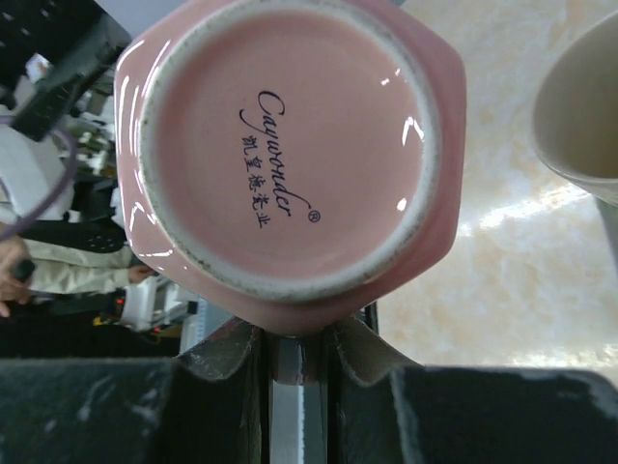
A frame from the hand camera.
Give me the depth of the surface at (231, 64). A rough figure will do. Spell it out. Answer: eight centimetres
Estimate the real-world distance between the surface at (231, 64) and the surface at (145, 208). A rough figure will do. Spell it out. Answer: four centimetres
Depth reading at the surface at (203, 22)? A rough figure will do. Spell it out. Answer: seven centimetres
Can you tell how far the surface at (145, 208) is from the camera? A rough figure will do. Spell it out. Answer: eight centimetres
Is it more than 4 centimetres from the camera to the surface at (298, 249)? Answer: yep
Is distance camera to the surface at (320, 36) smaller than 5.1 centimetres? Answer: nope
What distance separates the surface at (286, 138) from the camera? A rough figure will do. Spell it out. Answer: eight centimetres
